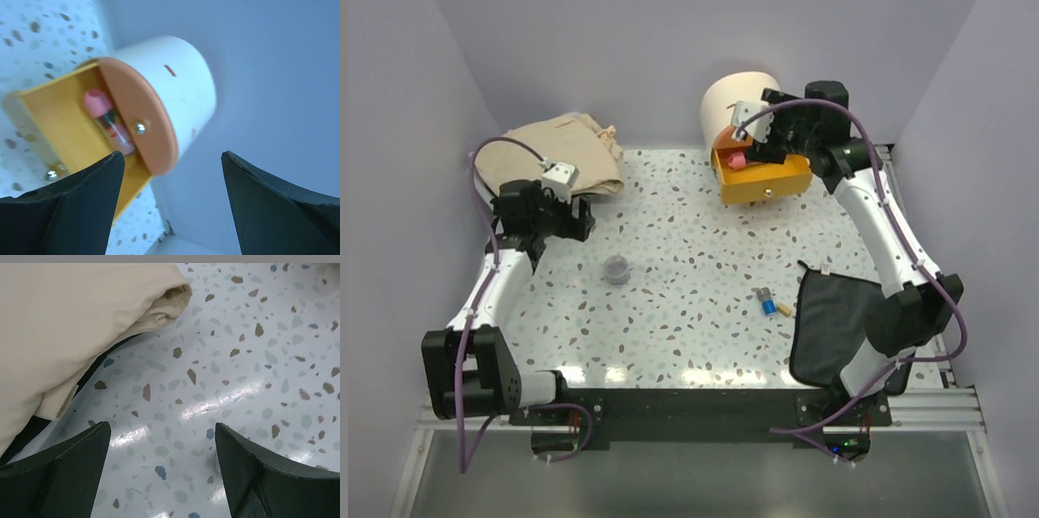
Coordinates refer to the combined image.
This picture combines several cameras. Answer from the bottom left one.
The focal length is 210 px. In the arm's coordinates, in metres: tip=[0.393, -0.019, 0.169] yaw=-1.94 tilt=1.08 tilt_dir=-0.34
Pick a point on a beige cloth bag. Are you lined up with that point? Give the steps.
Beige cloth bag: pixel (64, 327)
Spot straight below the gripper: (172, 434)
Gap right in the picture ~ -0.086 m
Gap up in the picture ~ 0.085 m
Picture right, in the arm's axes = (cos(yaw), sin(yaw)) = (cos(-1.94), sin(-1.94)) = (-0.361, -0.933)
Picture up, in the arm's axes = (-sin(yaw), cos(yaw)) = (0.933, -0.361)
Move = gap right * picture right + gap up * picture up = -0.086 * (-0.361, -0.933) + 0.085 * (0.933, -0.361) = (0.110, 0.050) m
Goal = tip + move = (0.393, -0.019) + (0.110, 0.050) = (0.503, 0.031) m
Length of the move = sqrt(0.110**2 + 0.050**2) = 0.121 m
Lined up (within 0.02 m)? 0.121 >= 0.02, so no
